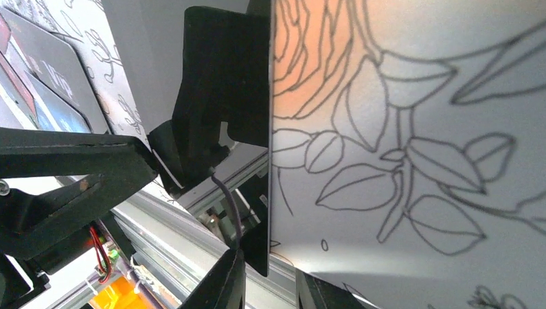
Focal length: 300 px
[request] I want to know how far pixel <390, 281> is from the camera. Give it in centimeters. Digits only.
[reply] 5
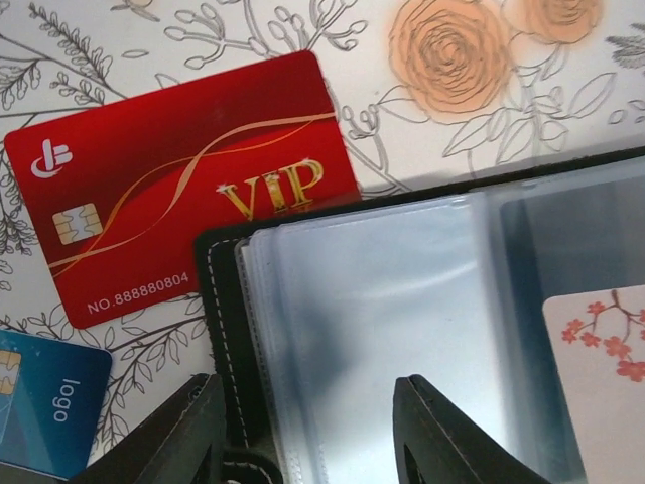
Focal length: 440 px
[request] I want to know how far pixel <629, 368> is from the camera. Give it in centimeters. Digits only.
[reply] 10
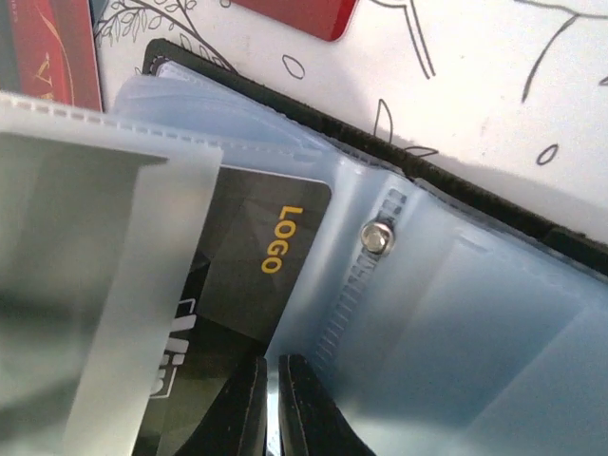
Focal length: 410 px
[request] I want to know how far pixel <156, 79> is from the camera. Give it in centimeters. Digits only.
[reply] 10
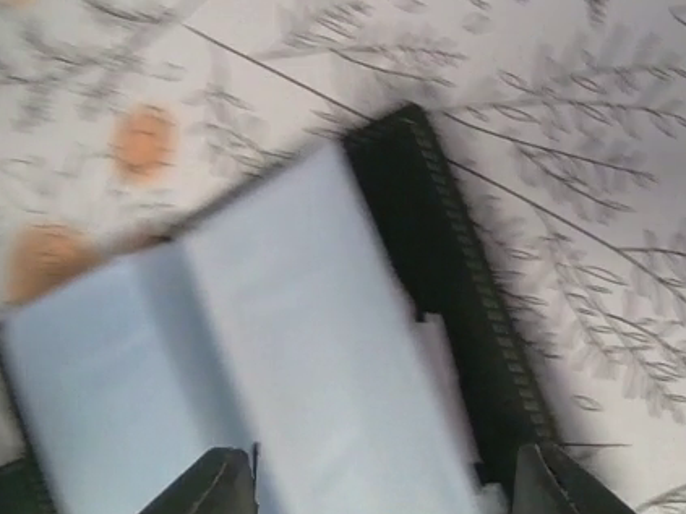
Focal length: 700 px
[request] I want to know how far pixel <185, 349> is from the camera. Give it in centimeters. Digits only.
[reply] 18
